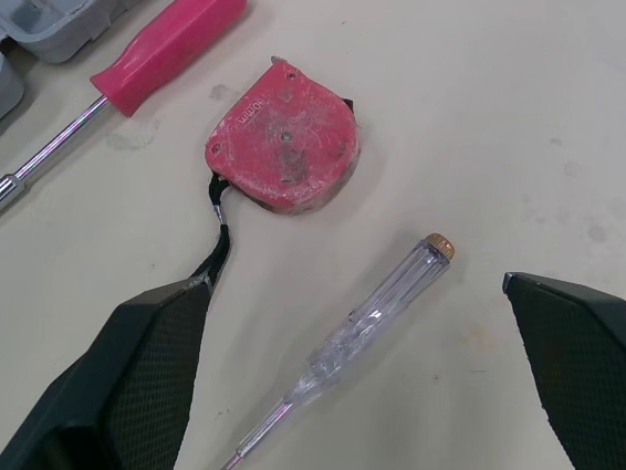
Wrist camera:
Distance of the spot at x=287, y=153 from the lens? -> 18.3 centimetres
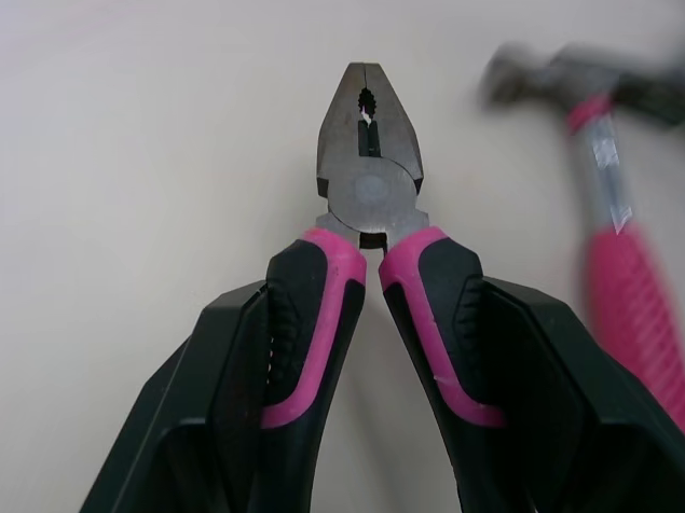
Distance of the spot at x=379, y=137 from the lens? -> 11.7 centimetres
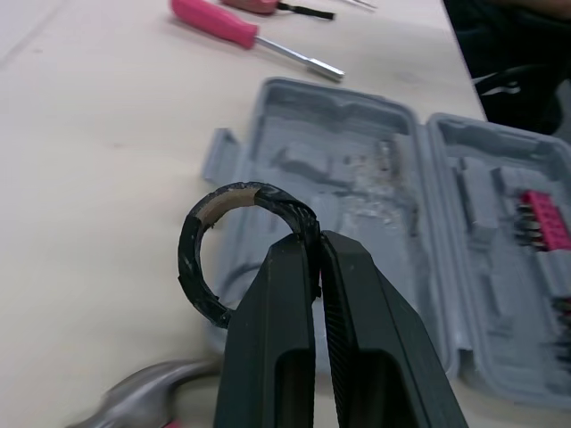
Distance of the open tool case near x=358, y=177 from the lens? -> 22.8 centimetres
